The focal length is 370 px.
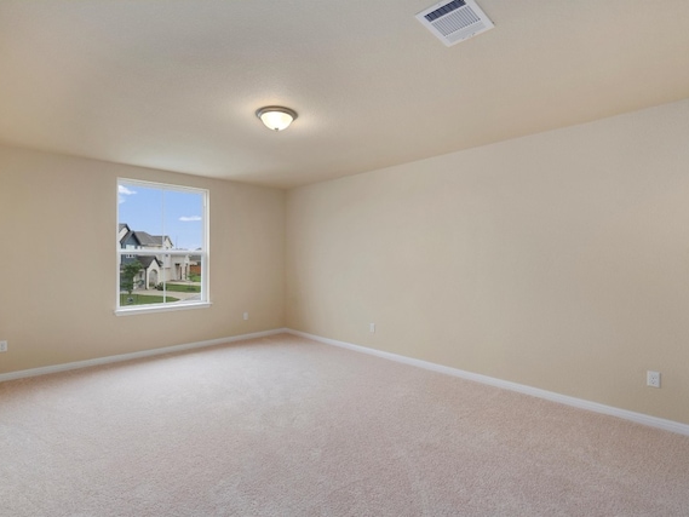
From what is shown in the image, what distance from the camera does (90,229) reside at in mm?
4171

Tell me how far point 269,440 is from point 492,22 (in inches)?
112

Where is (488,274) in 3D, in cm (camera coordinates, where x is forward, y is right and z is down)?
(384, 148, 16)

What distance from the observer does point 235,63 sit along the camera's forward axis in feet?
7.06

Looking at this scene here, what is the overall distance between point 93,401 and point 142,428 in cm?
84

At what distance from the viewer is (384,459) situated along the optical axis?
7.70 ft

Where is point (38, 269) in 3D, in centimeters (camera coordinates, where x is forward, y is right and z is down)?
(382, -333, 12)

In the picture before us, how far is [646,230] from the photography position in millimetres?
2969

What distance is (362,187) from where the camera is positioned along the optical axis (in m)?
5.01

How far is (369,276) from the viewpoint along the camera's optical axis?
4927 millimetres

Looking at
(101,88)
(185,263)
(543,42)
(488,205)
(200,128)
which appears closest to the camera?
(543,42)

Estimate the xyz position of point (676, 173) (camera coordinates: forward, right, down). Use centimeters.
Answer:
(285, 247, -63)

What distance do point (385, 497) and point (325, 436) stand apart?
2.40ft

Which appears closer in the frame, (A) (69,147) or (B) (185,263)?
(A) (69,147)

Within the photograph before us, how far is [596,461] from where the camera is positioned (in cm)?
239

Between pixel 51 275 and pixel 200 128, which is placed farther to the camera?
pixel 51 275

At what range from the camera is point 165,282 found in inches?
195

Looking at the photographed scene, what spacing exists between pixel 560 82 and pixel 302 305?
4420 millimetres

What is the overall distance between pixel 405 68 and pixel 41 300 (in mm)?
4324

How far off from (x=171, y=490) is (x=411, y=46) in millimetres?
2792

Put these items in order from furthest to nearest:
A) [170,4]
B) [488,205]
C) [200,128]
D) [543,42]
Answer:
[488,205], [200,128], [543,42], [170,4]

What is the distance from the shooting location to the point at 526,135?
354 cm
